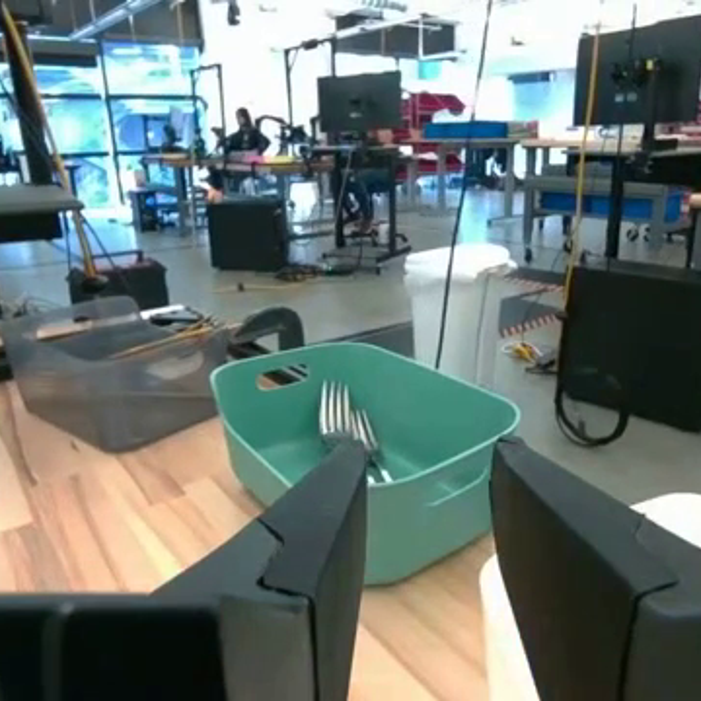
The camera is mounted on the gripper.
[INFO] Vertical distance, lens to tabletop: 25 centimeters
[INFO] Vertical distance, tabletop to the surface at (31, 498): 0 centimeters
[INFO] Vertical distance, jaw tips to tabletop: 19 centimeters
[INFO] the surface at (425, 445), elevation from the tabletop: 2 centimeters
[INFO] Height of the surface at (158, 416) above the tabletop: 2 centimeters
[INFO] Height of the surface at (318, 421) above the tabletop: 2 centimeters
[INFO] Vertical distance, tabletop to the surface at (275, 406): 4 centimeters
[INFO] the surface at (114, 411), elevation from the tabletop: 4 centimeters
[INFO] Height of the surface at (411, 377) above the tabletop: 7 centimeters
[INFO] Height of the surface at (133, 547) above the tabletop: 0 centimeters
